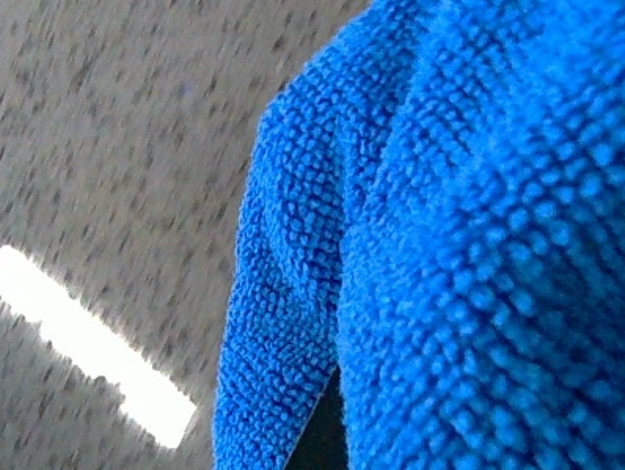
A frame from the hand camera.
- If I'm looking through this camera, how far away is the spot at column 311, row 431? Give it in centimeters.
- 7.3 centimeters
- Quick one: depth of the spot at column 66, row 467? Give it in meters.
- 0.154 meters
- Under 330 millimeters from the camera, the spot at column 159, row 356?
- yes
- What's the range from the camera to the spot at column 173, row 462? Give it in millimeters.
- 143 millimeters
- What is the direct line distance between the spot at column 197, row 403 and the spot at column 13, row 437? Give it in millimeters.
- 55 millimeters
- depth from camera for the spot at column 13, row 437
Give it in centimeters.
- 16.1 centimeters
